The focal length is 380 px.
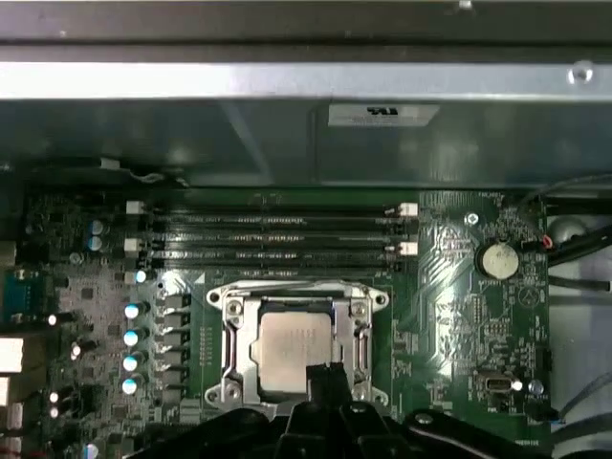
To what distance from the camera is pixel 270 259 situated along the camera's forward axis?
0.216 meters

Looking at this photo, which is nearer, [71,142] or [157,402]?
[71,142]

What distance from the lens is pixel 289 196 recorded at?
219 mm

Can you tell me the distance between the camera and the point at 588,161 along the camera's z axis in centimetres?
15.4

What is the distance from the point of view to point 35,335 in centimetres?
19.9

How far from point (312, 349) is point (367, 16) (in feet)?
0.564

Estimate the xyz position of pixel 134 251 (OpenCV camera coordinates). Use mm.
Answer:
(-93, 10, 207)

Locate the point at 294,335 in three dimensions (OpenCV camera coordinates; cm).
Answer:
(-0.5, 5.5, 20.7)

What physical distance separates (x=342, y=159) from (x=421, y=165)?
0.122ft

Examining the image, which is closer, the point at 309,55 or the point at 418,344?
the point at 309,55

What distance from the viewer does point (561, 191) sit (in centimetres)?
22.3

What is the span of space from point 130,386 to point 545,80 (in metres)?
0.226

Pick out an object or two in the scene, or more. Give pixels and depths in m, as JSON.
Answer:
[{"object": "round silver coin battery", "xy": [498, 259], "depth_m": 0.210}, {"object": "metal-framed socket", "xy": [295, 345], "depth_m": 0.207}, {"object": "green motherboard", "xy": [458, 316], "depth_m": 0.214}]

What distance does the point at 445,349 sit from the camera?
21.3cm

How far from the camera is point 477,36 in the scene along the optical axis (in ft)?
0.222

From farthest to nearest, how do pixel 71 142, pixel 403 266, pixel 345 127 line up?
pixel 403 266 → pixel 71 142 → pixel 345 127

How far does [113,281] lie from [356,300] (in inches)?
5.50

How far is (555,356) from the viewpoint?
0.737ft
